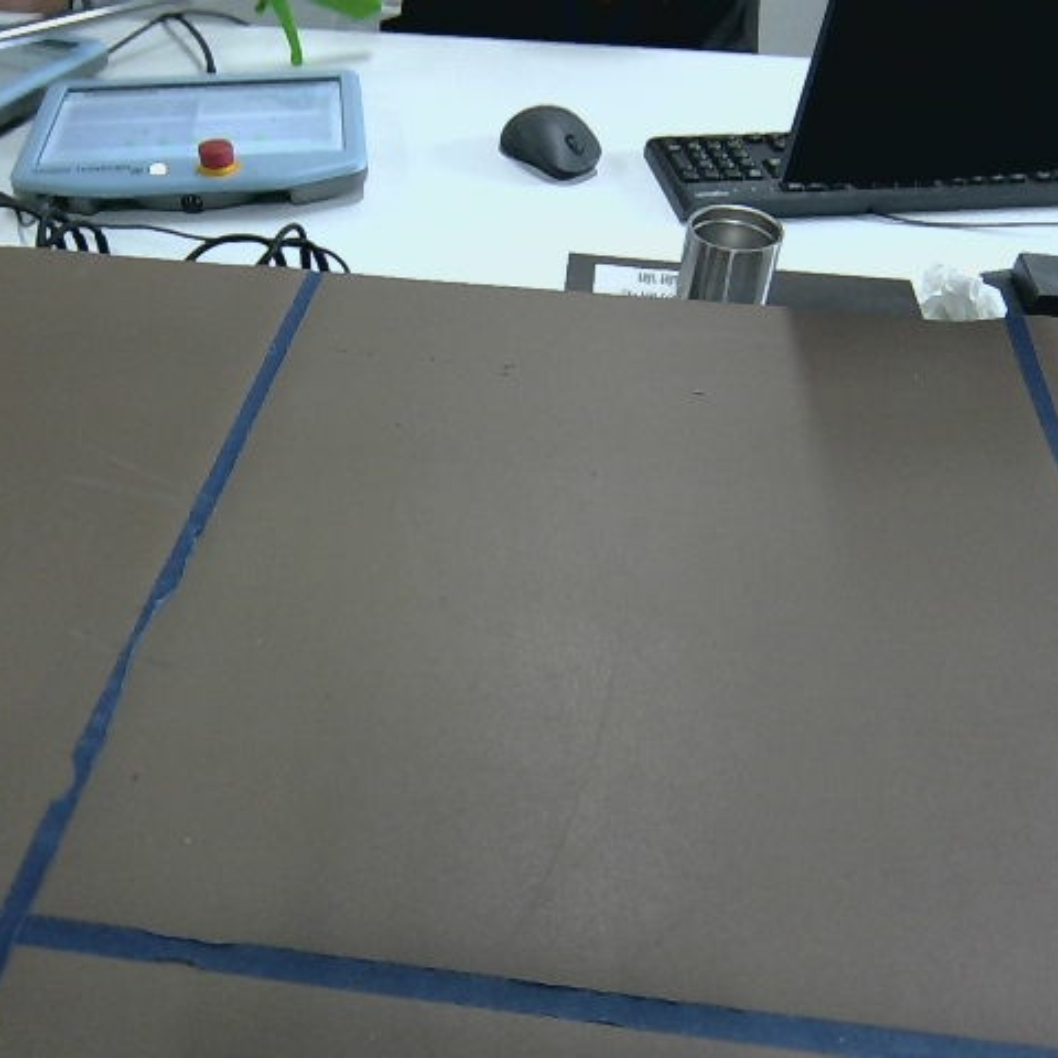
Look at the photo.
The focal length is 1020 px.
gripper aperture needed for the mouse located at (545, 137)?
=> 3.5 inches.
